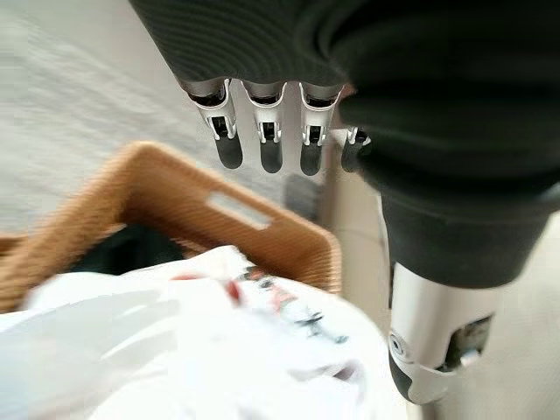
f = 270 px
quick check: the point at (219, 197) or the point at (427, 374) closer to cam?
the point at (427, 374)

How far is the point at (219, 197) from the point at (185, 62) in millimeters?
roughly 266 mm

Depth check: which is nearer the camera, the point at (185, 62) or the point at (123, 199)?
the point at (185, 62)

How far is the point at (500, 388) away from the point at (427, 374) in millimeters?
roughly 241 mm

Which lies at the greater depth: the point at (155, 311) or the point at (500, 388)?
the point at (500, 388)

